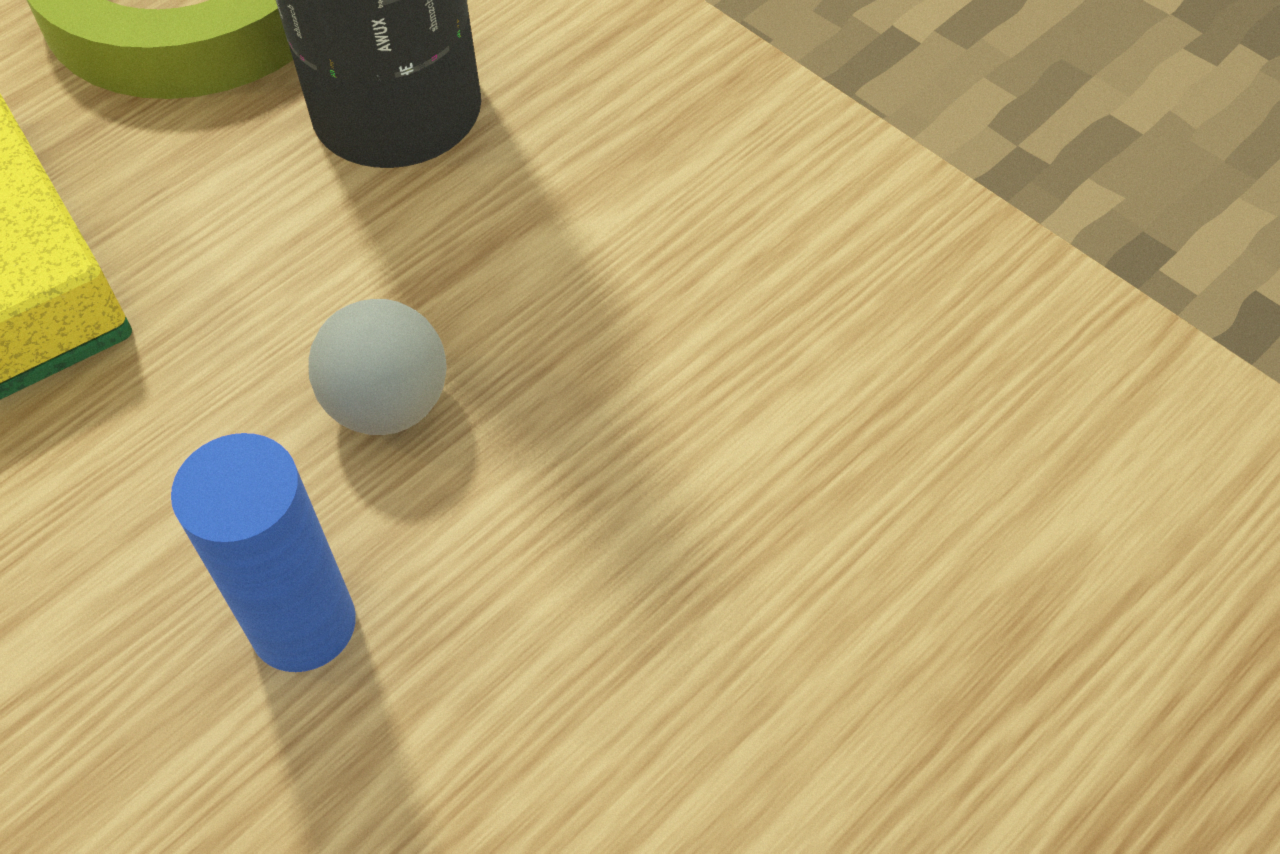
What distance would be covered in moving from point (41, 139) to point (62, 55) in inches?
1.37

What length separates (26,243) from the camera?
1.435ft

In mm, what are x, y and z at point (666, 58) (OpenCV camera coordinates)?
(9, -132, 522)

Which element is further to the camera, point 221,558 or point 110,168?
point 110,168

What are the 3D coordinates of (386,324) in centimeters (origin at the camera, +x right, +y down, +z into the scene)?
(-7.1, -2.9, 41.2)

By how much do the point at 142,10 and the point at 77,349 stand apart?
13.2cm

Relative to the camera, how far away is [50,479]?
0.432 m

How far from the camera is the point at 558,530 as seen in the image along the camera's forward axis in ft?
1.376

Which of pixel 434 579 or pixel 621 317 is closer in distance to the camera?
pixel 434 579

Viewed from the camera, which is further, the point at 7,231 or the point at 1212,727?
the point at 7,231

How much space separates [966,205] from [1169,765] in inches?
7.63

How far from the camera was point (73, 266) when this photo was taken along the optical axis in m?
0.432

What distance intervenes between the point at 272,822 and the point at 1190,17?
1.678 meters

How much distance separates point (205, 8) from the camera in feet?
1.658

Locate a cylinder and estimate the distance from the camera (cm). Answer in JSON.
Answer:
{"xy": [265, 549], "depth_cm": 34.1}

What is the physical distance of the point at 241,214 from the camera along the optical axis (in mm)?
486

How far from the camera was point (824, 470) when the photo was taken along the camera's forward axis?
0.429 metres

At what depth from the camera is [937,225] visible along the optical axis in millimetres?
478
